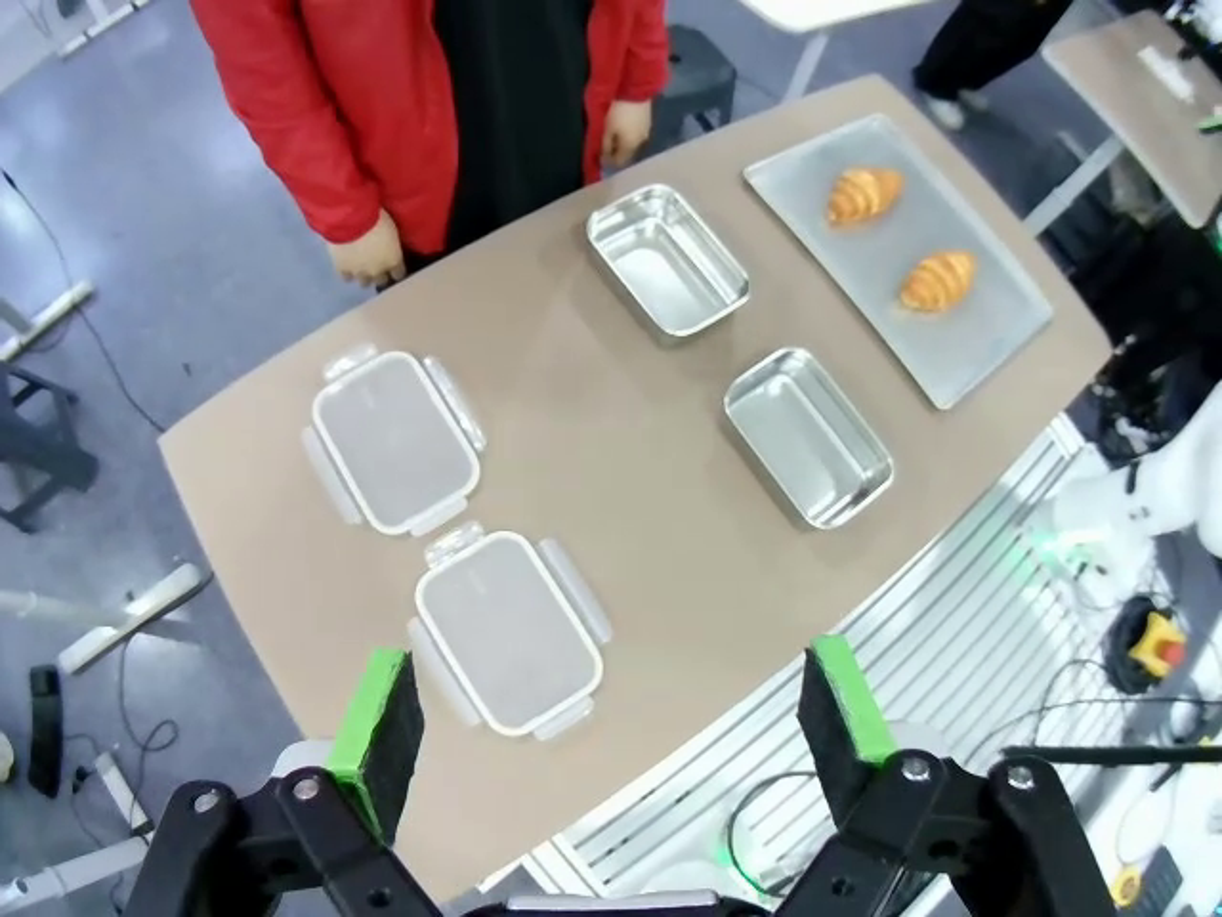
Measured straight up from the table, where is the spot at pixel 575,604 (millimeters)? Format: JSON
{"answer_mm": 0}
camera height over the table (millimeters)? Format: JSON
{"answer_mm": 694}
